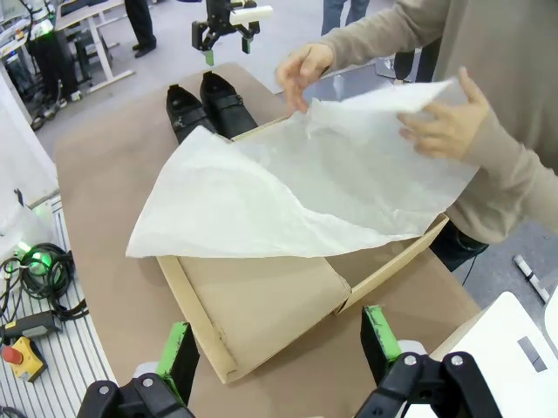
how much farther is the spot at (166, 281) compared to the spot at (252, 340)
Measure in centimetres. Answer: 7.0 cm farther.
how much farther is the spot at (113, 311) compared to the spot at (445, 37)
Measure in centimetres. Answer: 12.0 cm farther.
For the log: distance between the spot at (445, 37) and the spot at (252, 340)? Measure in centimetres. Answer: Roughly 56.8 cm in a straight line.
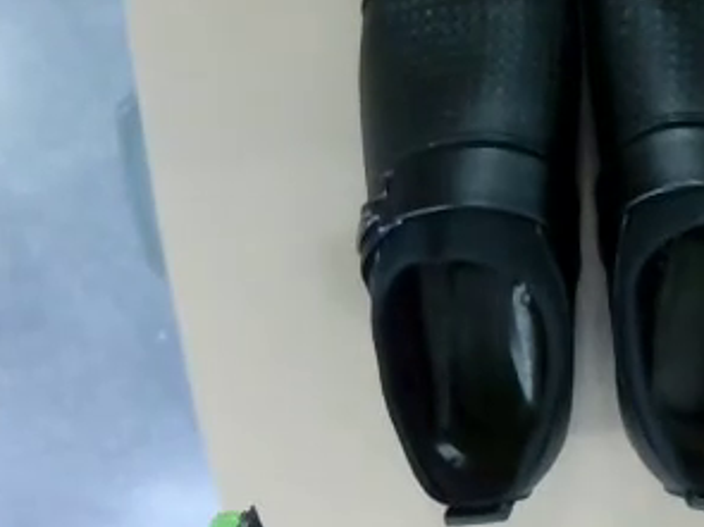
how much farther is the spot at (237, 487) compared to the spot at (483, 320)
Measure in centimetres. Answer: 11.7 cm farther.
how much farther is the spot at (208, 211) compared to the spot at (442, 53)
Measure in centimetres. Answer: 10.5 cm farther.
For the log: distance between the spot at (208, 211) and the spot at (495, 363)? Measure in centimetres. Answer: Roughly 15.6 cm in a straight line.
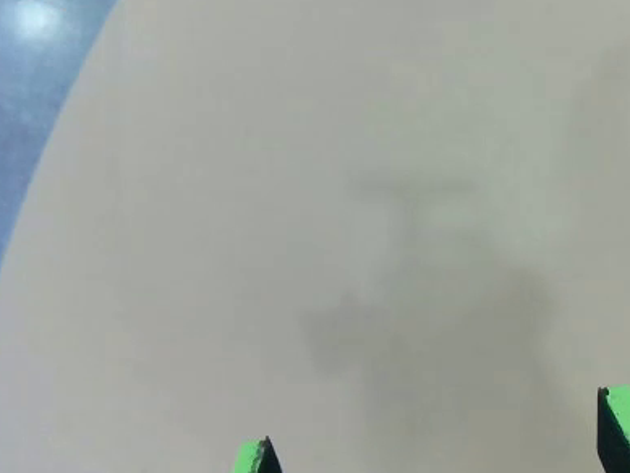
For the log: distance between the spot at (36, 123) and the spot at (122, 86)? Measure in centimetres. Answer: Roughly 117.9 cm in a straight line.
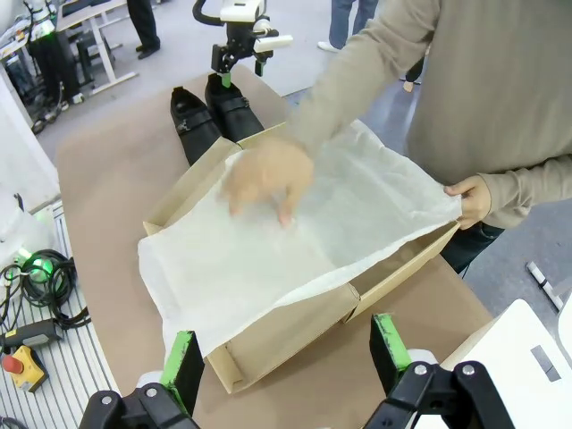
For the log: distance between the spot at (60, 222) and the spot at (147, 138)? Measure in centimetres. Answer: Roughly 36.8 cm in a straight line.
